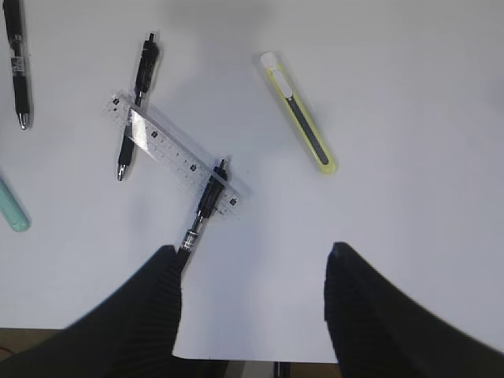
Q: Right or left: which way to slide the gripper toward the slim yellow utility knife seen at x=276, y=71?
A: right
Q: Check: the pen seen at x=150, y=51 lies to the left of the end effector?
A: yes
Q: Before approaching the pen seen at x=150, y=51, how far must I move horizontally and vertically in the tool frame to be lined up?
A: left: 9.0 centimeters; up: 2.6 centimeters
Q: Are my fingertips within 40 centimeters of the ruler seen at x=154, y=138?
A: yes
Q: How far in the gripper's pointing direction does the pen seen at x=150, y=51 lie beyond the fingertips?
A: 29.3 centimeters
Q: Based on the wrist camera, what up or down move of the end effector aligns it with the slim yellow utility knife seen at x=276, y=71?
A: up: 1.2 centimeters
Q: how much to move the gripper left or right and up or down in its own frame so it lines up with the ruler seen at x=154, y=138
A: left: 8.6 centimeters; down: 4.9 centimeters
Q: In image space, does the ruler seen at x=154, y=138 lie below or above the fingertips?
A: above
